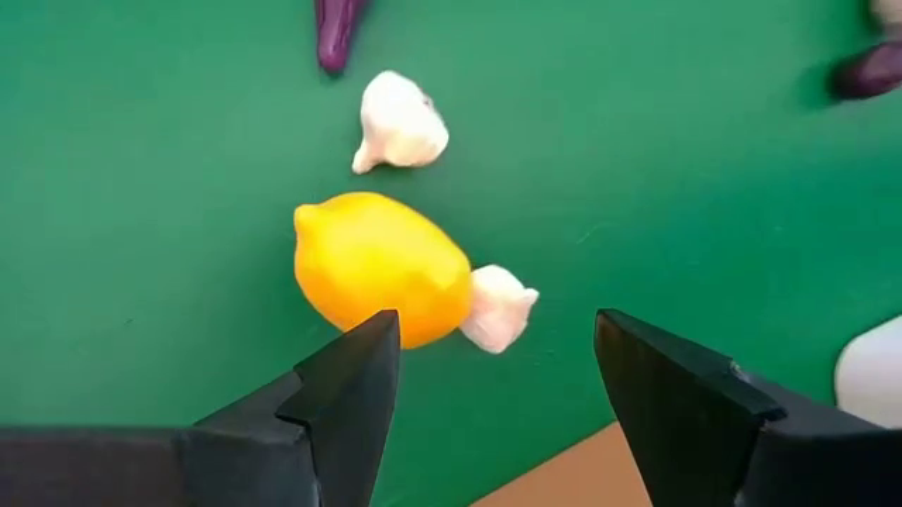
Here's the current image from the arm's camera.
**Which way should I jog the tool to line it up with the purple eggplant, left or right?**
left

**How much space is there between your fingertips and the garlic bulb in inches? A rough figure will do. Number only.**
3

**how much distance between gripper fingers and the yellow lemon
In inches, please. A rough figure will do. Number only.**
2

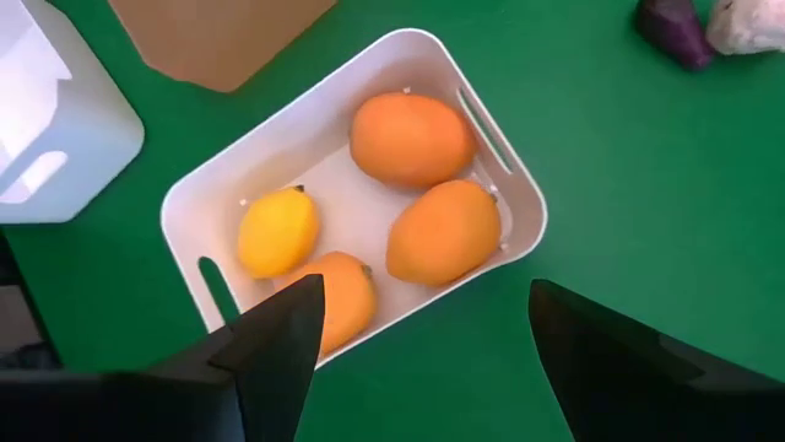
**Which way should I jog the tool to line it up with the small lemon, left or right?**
left

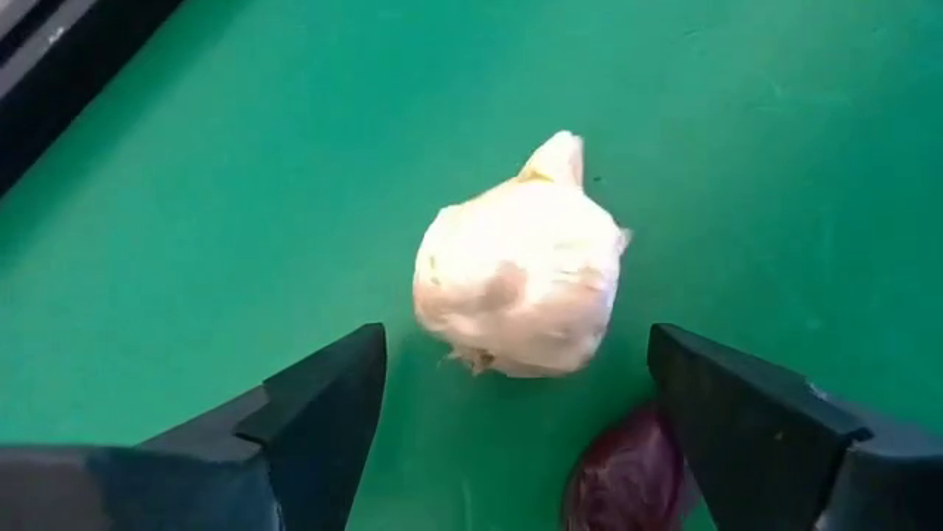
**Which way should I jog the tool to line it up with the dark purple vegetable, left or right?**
right

